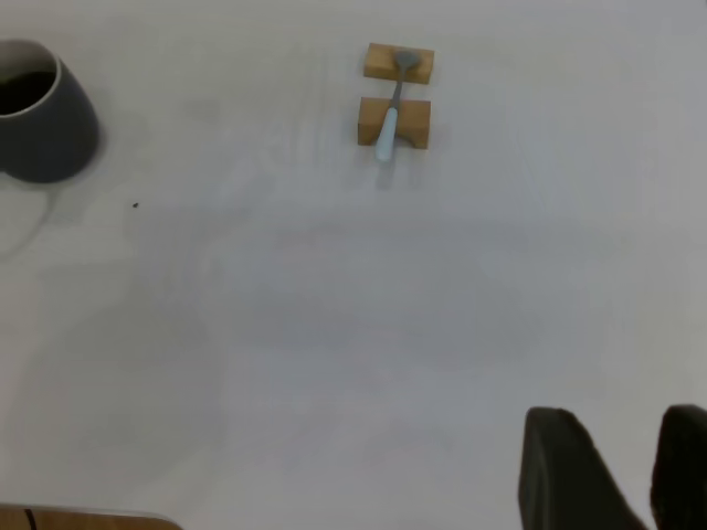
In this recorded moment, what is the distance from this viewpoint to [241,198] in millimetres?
558

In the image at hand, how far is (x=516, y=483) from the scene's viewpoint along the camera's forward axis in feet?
1.460

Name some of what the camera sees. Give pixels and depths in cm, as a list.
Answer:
- spoon [388, 125]: 56.2 cm
- cup [45, 128]: 50.4 cm

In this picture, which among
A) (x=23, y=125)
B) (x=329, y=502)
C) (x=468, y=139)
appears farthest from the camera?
(x=468, y=139)

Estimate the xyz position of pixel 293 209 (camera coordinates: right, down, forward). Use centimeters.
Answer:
(-4.6, -5.1, 55.2)

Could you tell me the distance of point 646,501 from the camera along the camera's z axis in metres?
0.440

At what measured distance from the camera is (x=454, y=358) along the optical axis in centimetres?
48.8

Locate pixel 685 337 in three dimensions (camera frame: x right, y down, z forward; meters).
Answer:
(0.245, 0.048, 0.494)

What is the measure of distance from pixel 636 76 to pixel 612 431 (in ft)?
1.096

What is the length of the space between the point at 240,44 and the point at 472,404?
1.308ft

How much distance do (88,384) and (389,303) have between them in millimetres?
225

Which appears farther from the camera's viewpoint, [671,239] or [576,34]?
[576,34]

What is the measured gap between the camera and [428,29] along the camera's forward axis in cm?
64.7

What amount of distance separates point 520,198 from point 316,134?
18.4 cm

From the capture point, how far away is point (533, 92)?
608 millimetres

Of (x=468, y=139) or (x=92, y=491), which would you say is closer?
(x=92, y=491)

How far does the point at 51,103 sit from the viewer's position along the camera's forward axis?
1.633ft

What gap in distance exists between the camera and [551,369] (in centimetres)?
48.3
